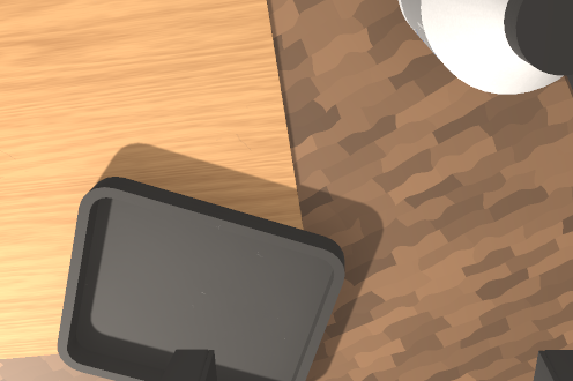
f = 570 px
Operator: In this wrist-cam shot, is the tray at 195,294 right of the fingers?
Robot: no
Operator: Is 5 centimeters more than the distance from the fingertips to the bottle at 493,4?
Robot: no
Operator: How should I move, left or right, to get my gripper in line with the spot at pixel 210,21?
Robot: left
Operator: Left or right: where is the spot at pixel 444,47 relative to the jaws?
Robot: right
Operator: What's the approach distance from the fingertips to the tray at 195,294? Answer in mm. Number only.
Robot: 223
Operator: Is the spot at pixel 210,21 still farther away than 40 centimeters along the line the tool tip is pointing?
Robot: no
